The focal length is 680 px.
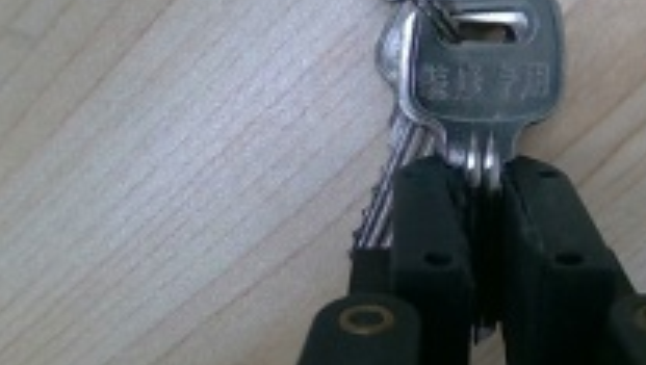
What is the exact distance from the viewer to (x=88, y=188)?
126 mm

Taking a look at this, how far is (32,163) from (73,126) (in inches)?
0.40

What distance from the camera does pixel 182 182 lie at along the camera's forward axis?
0.404 feet

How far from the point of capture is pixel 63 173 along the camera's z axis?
0.127 metres

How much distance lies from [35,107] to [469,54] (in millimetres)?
80

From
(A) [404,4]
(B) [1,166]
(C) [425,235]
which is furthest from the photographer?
(B) [1,166]

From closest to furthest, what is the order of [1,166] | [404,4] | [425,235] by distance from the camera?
[425,235] < [404,4] < [1,166]

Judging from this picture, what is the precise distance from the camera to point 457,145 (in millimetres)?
91

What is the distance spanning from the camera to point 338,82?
0.117 m

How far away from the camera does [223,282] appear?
4.86 inches

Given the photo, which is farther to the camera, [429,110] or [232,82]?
[232,82]

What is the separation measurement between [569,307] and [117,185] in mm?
83

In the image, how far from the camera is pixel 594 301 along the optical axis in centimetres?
7.3

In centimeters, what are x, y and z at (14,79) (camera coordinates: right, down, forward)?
(-5.4, -1.8, 12.7)

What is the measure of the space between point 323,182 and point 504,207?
0.125ft

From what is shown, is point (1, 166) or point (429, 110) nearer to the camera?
point (429, 110)

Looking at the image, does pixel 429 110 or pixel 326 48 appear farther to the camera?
pixel 326 48

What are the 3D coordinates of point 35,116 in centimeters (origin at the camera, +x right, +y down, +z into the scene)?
(-5.0, -1.2, 12.7)

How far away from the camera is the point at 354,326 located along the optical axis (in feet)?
0.234

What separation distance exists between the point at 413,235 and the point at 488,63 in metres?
0.026

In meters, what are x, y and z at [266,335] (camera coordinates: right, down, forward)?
(-0.010, 0.027, 0.123)

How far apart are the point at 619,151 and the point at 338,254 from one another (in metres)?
0.051

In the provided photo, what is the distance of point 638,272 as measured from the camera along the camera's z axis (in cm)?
11.0
